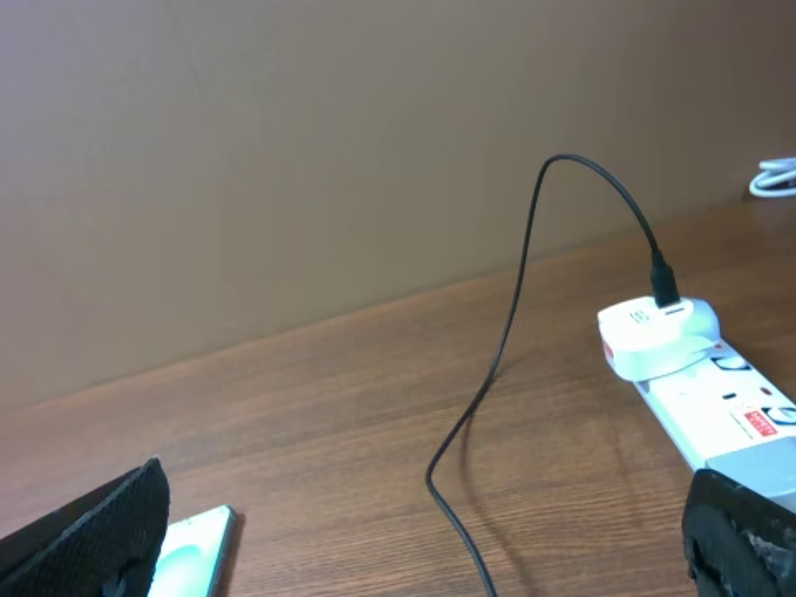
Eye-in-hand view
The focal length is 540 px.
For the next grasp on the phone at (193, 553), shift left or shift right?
left
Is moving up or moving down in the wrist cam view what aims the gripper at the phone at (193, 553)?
down
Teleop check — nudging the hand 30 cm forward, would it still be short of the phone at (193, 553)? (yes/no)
No
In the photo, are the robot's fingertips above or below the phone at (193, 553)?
Above
